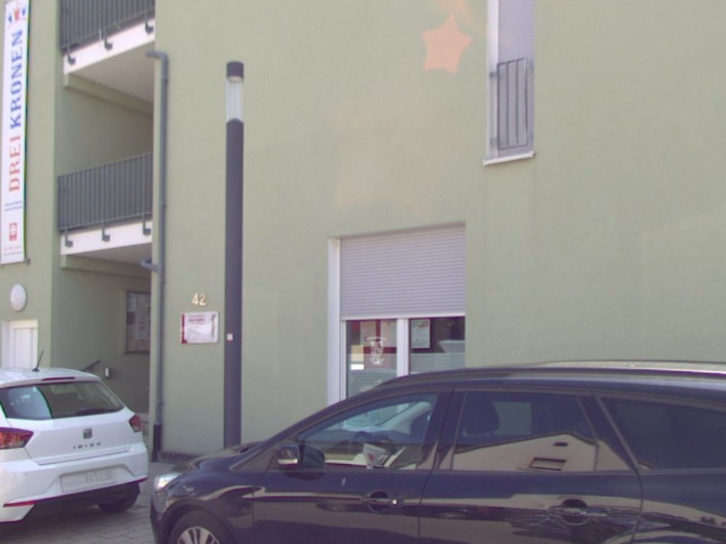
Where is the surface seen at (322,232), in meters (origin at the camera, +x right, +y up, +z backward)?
(-0.51, 0.46, -9.37)

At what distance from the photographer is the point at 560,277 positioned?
773cm

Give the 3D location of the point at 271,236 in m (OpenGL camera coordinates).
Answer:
(-1.16, 0.44, -9.60)

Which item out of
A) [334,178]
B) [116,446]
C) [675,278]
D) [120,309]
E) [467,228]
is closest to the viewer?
[116,446]

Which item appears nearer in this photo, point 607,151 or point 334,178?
point 607,151

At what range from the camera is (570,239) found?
771 centimetres

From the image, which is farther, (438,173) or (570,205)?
(438,173)

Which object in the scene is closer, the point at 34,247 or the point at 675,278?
the point at 675,278

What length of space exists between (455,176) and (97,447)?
15.2ft

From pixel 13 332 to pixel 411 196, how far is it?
8.34 m

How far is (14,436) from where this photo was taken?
576cm

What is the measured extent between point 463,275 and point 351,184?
69.6 inches

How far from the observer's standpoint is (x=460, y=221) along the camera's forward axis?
329 inches

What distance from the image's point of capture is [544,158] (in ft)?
26.0

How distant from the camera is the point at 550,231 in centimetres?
785

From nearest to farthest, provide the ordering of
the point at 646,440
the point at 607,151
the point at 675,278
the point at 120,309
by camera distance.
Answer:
1. the point at 646,440
2. the point at 675,278
3. the point at 607,151
4. the point at 120,309

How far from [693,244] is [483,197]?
2071mm

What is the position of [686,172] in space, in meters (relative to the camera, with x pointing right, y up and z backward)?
(2.87, 0.85, -7.27)

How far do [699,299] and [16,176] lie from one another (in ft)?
36.1

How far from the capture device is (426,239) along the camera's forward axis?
877 cm

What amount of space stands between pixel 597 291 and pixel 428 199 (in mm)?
2089

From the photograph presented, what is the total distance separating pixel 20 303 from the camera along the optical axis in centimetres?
1266

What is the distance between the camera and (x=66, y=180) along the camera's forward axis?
41.8 ft
